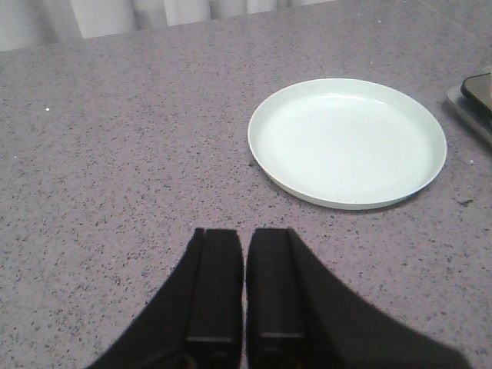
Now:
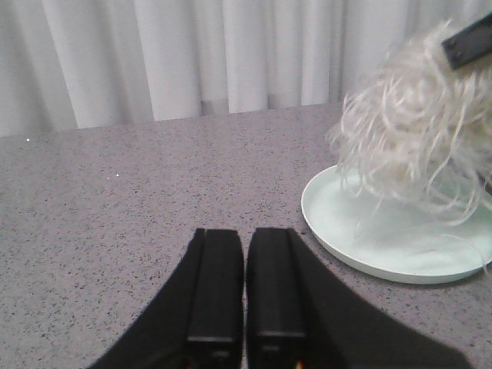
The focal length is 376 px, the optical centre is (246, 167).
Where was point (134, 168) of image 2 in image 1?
[65, 100]
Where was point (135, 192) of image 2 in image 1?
[70, 129]
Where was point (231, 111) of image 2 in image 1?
[169, 23]
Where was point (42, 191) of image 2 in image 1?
out of view
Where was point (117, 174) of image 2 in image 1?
[47, 109]
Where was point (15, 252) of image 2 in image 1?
out of view
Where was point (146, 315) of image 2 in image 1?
on the gripper
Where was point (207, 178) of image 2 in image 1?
[149, 108]
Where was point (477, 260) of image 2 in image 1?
[414, 182]
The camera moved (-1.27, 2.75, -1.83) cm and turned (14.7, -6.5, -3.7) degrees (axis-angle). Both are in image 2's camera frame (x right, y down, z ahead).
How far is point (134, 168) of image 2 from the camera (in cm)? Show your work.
Match in image 1: (65, 100)
Lens distortion: small
Corrected for the turn = (65, 100) rotated by (-14.7, 6.5, 3.7) degrees = (119, 189)
Parallax in y = 189 - 168 = 21 px
Pixels from centre = 189 - 167 = 22 px
Depth = (focal length * move down - pixels from centre * move ahead) / parallax = (376 * 2.75 - 22 * (-1.83)) / 21 = (1034 - (-40.26)) / 21 = 1074.26 / 21 = 51.2 cm
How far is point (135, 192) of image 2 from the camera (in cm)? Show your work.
Match in image 1: (70, 129)
Lens distortion: small
Corrected for the turn = (70, 129) rotated by (-14.7, 6.5, 3.7) degrees = (119, 216)
Parallax in y = 216 - 192 = 24 px
Pixels from centre = 216 - 167 = 49 px
Depth = (focal length * move down - pixels from centre * move ahead) / parallax = (376 * 2.75 - 49 * (-1.83)) / 24 = (1034 - (-89.67)) / 24 = 1123.67 / 24 = 46.8 cm
